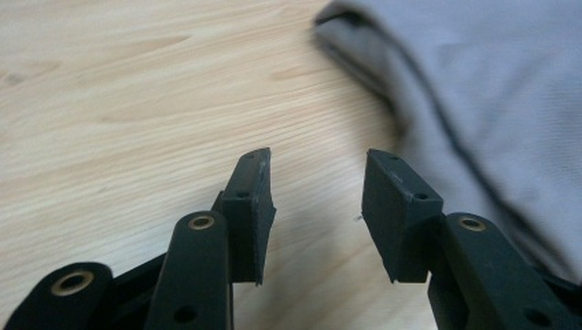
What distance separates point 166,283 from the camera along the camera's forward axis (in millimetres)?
53

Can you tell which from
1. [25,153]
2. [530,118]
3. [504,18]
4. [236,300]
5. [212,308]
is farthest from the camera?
[504,18]

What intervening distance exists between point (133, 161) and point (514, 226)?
0.546 ft

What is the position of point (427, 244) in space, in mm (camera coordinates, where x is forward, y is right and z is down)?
(70, 32, 19)

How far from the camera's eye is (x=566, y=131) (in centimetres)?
15.7

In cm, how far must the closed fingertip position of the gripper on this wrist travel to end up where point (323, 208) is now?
2.1

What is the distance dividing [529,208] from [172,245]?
0.144 metres

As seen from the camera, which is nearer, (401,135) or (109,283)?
(109,283)

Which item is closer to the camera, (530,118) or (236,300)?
(236,300)

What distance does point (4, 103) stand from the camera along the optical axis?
14.9cm

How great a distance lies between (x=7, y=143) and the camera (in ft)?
0.448

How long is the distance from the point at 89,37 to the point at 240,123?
0.115 m

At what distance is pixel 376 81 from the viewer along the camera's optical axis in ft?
0.557

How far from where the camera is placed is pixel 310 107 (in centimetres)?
16.1

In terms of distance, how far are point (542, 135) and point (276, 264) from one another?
0.153 meters

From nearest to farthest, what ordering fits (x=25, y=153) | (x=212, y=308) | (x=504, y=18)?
(x=212, y=308)
(x=25, y=153)
(x=504, y=18)

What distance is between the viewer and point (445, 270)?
6.3 cm

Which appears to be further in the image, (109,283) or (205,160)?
(205,160)

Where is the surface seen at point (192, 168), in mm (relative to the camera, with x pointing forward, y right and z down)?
(136, -45, 1)

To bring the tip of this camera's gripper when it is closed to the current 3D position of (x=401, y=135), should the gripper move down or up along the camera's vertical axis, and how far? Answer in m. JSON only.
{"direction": "up", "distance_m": 0.023}

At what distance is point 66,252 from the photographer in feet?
0.370

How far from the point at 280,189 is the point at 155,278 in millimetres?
73

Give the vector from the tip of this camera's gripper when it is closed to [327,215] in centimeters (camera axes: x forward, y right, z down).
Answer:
(1.5, 0.6, 1.4)

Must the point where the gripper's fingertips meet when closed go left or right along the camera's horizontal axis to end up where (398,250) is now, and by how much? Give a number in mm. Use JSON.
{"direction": "right", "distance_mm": 17}

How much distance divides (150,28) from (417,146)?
0.176 m

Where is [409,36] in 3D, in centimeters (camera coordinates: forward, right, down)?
(17.0, 6.8, -7.4)

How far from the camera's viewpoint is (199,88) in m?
0.163
